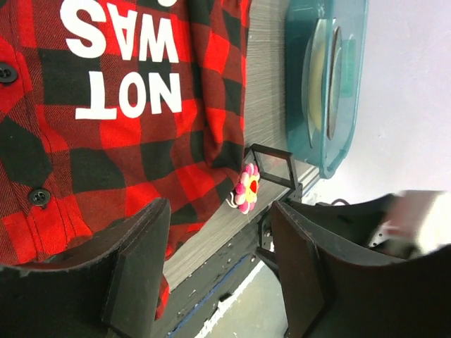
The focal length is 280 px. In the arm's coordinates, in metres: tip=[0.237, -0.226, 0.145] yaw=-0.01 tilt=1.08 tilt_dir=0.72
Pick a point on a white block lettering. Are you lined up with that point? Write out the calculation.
White block lettering: at (96, 112)
Where the gripper would land if lowered straight down: (100, 173)
Gap right in the image: about 0.007 m
Gap up in the image: about 0.045 m
Image right, in the arm's axes = (cos(yaw), sin(yaw)) = (cos(-0.01), sin(-0.01)) = (1.000, -0.010)
Image up, in the arm's axes = (-sin(yaw), cos(yaw)) = (0.010, 1.000)
Move = gap right * image right + gap up * image up = 0.007 * (1.000, -0.010) + 0.045 * (0.010, 1.000) = (0.007, 0.045) m
Target = tip + move = (0.237, -0.226) + (0.007, 0.045) = (0.244, -0.181) m
Distance to move = sqrt(0.007^2 + 0.045^2) = 0.046 m
Lined up (within 0.02 m)? 0.046 >= 0.02, so no
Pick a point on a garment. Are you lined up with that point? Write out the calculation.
Garment: at (122, 102)
Where the gripper would land if lowered straight down: (100, 173)
Gap right in the image: about 0.030 m
Gap up in the image: about 0.052 m
Image right, in the arm's axes = (cos(yaw), sin(yaw)) = (cos(-0.01), sin(-0.01)) = (1.000, -0.010)
Image up, in the arm's axes = (-sin(yaw), cos(yaw)) = (0.010, 1.000)
Move = gap right * image right + gap up * image up = 0.030 * (1.000, -0.010) + 0.052 * (0.010, 1.000) = (0.031, 0.052) m
Target = tip + move = (0.237, -0.226) + (0.031, 0.052) = (0.268, -0.174) m
Distance to move = sqrt(0.031^2 + 0.052^2) = 0.061 m
Lined up (within 0.02 m)? 0.061 >= 0.02, so no
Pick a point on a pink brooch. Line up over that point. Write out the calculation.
Pink brooch: at (243, 200)
Where the gripper would land if lowered straight down: (100, 173)
Gap right in the image: about 0.204 m
Gap up in the image: about -0.082 m
Image right, in the arm's axes = (cos(yaw), sin(yaw)) = (cos(-0.01), sin(-0.01)) = (1.000, -0.010)
Image up, in the arm's axes = (-sin(yaw), cos(yaw)) = (0.010, 1.000)
Move = gap right * image right + gap up * image up = 0.204 * (1.000, -0.010) + (-0.082) * (0.010, 1.000) = (0.203, -0.084) m
Target = tip + move = (0.237, -0.226) + (0.203, -0.084) = (0.440, -0.310) m
Distance to move = sqrt(0.203^2 + (-0.084)^2) = 0.220 m
Lined up before the move (within 0.02 m)? 0.220 >= 0.02, so no
